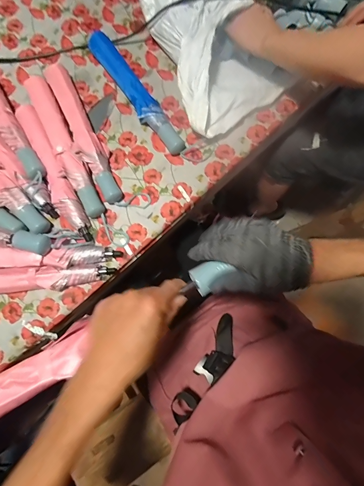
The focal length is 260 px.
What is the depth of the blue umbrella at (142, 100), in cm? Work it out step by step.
Endpoints: (92, 32), (178, 154)
Actual size ~ 33.6 cm
Size in pixels = sqrt((178 - 92)**2 + (154 - 32)**2) = 149 px
Distance = focal length * actual size / size in pixels = 260 * 33.6 / 149 = 58.6 cm
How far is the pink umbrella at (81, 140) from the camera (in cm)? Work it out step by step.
Endpoints: (50, 66), (115, 202)
Actual size ~ 33.0 cm
Size in pixels = sqrt((115 - 50)**2 + (202 - 66)**2) = 151 px
Distance = focal length * actual size / size in pixels = 260 * 33.0 / 151 = 56.8 cm
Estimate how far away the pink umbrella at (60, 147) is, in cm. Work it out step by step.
Endpoints: (31, 76), (98, 217)
Actual size ~ 33.8 cm
Size in pixels = sqrt((98 - 31)**2 + (217 - 76)**2) = 156 px
Distance = focal length * actual size / size in pixels = 260 * 33.8 / 156 = 56.3 cm
